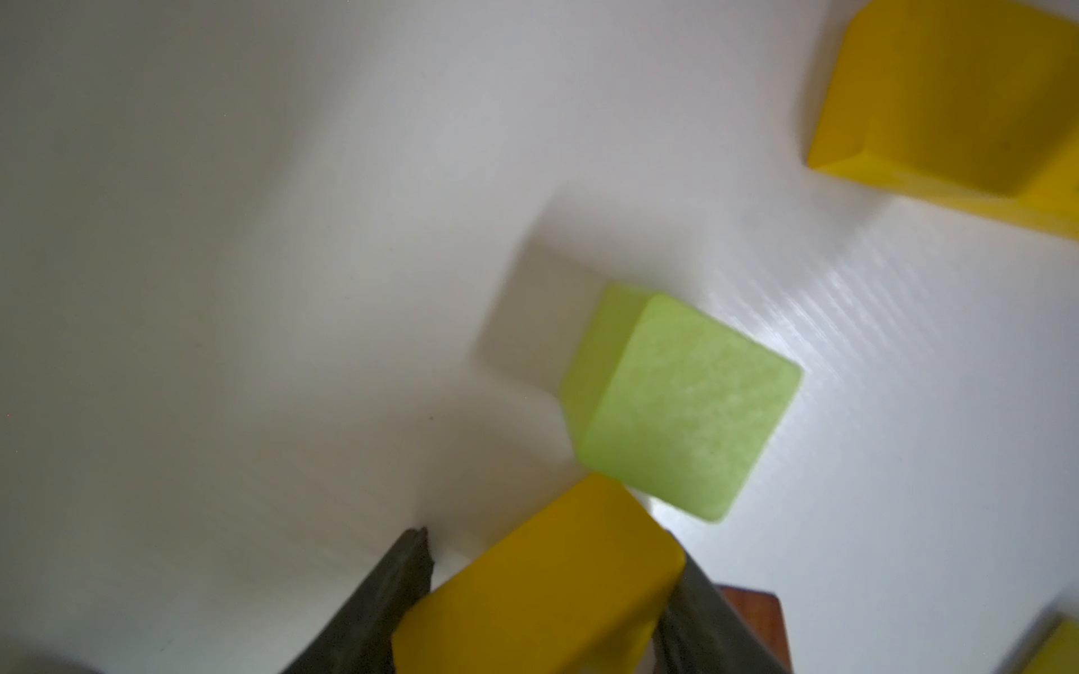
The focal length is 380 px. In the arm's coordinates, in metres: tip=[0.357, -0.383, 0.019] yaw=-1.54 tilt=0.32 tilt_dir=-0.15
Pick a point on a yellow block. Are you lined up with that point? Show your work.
Yellow block: pixel (950, 115)
Going straight down, the gripper lands at: (538, 544)
Offset right in the image ≈ 0.070 m
Offset up in the image ≈ 0.089 m
Image right, in the arm's axes = (cos(yaw), sin(yaw)) = (cos(-1.54), sin(-1.54)) = (0.031, -1.000)
Image up, in the arm's axes = (-sin(yaw), cos(yaw)) = (1.000, 0.031)
Move = offset right × image right + offset up × image up = 0.070 × (0.031, -1.000) + 0.089 × (1.000, 0.031) = (0.091, -0.067) m
New position = tip + move = (0.357, -0.383) + (0.091, -0.067) = (0.448, -0.450) m
Distance to move = √(0.091² + (-0.067)²) = 0.113 m
Lined up (within 0.02 m)? 0.113 ≥ 0.02, so no
